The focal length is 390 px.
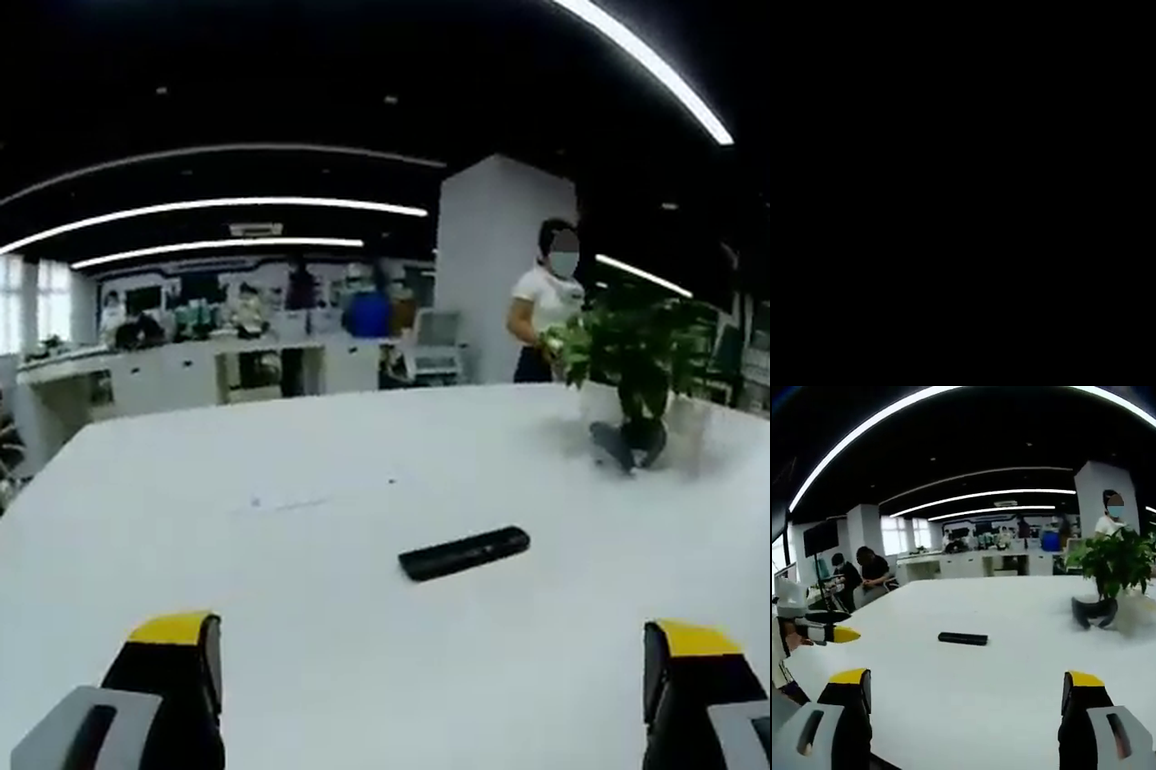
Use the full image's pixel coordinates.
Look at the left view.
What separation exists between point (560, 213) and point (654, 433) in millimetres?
2784

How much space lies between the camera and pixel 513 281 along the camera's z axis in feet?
8.853

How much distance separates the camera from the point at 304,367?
3.034 meters

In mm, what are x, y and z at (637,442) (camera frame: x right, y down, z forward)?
(480, 99, 611)

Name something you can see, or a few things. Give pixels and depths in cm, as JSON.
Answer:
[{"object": "person", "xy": [545, 309], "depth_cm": 154.6}, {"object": "black remote control", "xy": [464, 552], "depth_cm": 36.8}, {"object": "white table", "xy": [289, 690], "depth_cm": 21.1}]

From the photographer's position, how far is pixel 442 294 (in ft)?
11.388

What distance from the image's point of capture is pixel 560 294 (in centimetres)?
153.1

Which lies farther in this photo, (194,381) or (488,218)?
(488,218)

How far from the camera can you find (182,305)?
3.964m

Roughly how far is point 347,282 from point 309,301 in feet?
3.839

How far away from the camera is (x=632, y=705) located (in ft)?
0.529

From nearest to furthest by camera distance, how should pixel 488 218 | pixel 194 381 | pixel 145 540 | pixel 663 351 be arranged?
pixel 145 540 → pixel 663 351 → pixel 194 381 → pixel 488 218

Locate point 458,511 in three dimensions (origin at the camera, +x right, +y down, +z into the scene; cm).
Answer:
(9.5, 16.6, 48.0)

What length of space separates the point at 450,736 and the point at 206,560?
312mm

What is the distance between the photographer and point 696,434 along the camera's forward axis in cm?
56.9

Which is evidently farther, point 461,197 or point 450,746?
point 461,197

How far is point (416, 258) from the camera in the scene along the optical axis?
4.809 meters

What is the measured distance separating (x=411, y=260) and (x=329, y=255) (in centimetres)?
104.0
